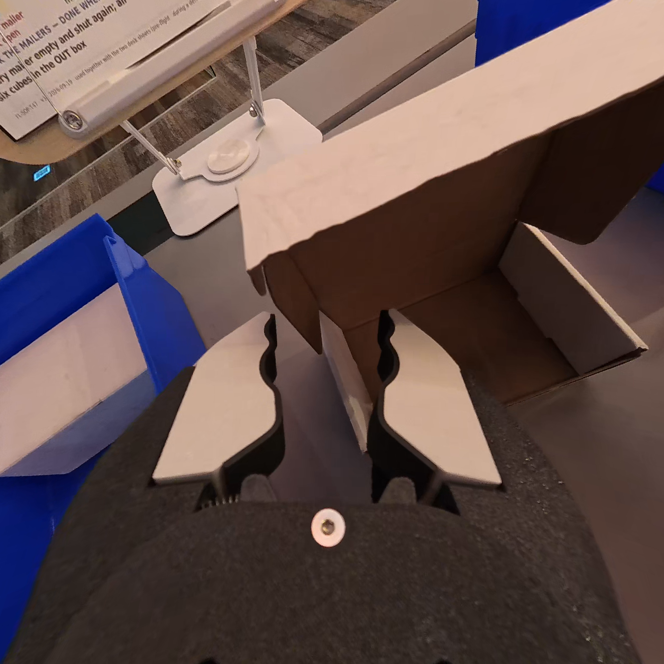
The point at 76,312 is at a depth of 25.5 centimeters.
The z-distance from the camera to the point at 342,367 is 18.5 centimeters.
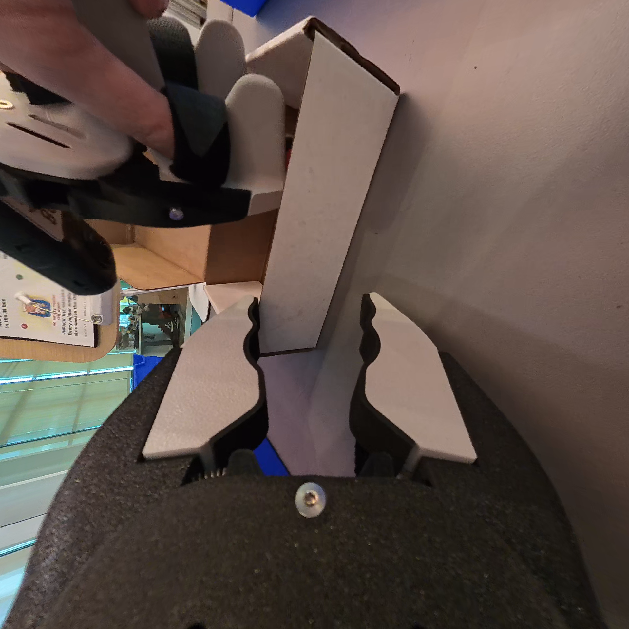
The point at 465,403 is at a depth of 7.3 centimeters.
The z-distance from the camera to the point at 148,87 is 9.7 centimeters.
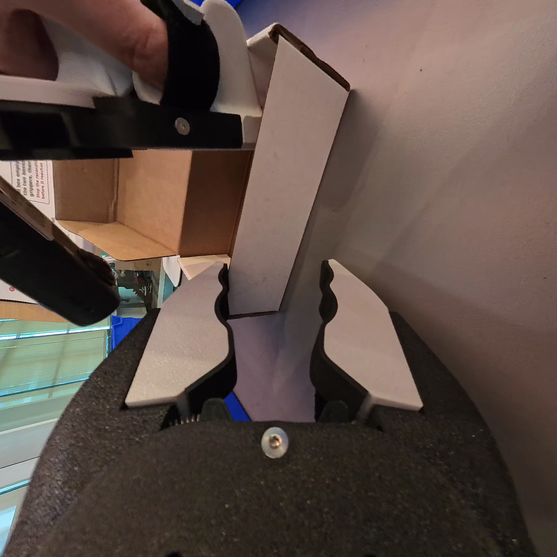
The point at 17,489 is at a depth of 221.9 centimeters.
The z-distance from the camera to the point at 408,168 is 10.8 centimeters.
